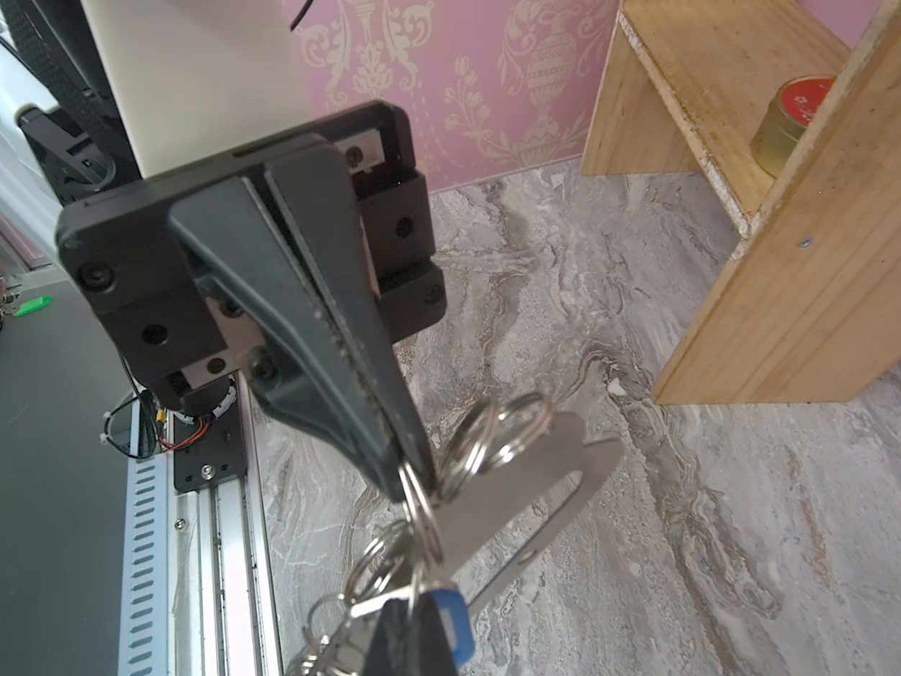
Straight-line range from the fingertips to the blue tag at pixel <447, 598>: 10 millimetres.
